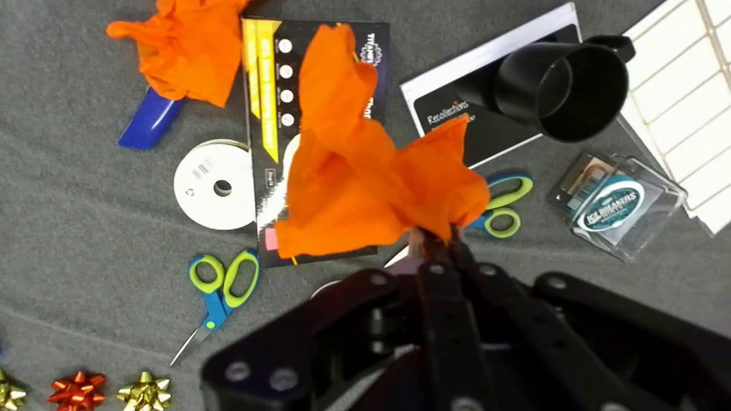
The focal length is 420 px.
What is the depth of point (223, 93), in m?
0.42
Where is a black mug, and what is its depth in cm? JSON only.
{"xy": [562, 81], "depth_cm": 42.5}
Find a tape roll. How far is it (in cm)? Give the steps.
Pixel: (214, 177)
Edges: (210, 142), (216, 229)
Apparent span = √((216 - 210)² + (229 - 142)²) = 87 px
True span ≈ 10.1 cm
Depth = focal length · true span / apparent span = 420 · 10.1 / 87 = 48.8 cm
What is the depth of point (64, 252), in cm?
48.9
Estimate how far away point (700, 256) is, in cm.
59.4
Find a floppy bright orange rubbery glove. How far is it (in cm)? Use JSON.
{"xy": [372, 201], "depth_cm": 16.1}
